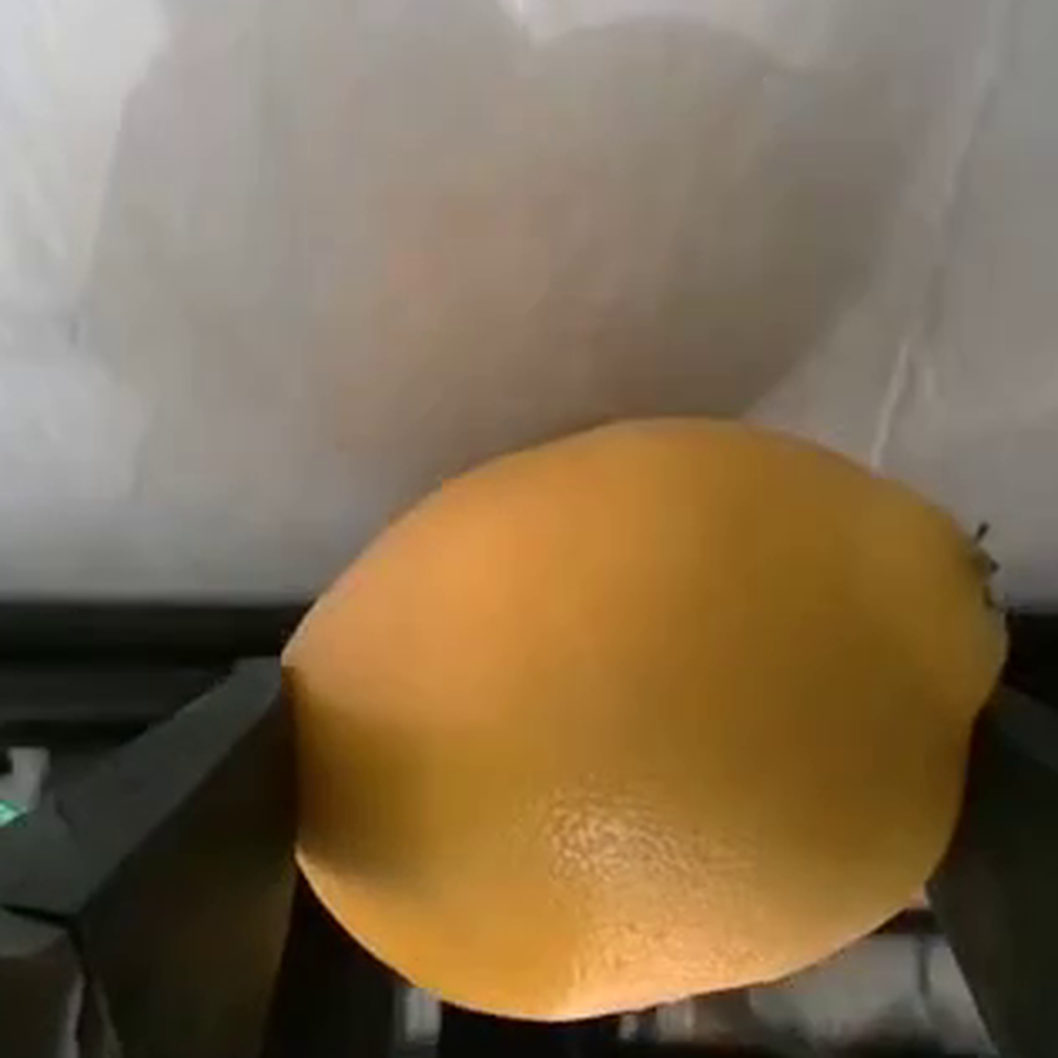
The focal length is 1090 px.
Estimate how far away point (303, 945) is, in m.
0.15
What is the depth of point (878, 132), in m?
0.09
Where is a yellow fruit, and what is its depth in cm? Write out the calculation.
Location: (647, 657)
Endpoints: (586, 438), (703, 988)
Span in pixels = √((703 − 586)² + (988 − 438)²) = 562 px
True span ≈ 4.8 cm
Depth = focal length × true span ÷ span in pixels = 1090 × 4.8 ÷ 562 = 9.3 cm
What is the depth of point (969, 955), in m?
0.09
